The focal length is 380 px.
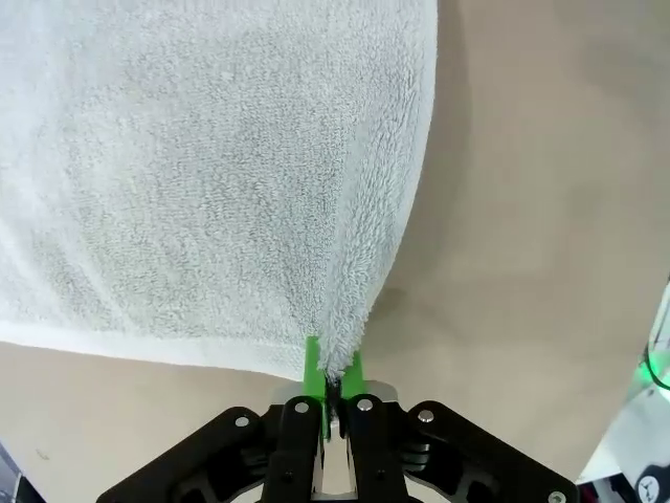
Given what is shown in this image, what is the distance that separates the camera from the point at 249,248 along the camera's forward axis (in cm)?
15.5

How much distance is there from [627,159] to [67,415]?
0.400 metres

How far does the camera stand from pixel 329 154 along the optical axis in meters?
0.139

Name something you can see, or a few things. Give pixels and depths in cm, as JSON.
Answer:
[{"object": "towel", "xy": [209, 178], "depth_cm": 14.7}]

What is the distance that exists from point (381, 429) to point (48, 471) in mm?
430

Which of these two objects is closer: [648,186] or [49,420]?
[648,186]

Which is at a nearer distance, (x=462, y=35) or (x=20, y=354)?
(x=462, y=35)

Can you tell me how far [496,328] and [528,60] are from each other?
0.400ft

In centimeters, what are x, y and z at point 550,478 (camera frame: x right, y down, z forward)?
(5.2, 5.3, 7.0)

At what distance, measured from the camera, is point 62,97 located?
13.6 centimetres

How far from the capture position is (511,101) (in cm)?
13.2

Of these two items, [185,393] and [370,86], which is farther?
[185,393]

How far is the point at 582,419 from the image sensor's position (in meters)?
0.190

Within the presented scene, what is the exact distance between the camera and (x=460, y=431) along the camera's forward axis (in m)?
0.093

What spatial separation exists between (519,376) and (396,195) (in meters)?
0.125

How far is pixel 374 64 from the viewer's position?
12.3 cm

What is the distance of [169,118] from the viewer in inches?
5.50

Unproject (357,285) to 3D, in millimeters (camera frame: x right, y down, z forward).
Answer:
(9, 10, 138)
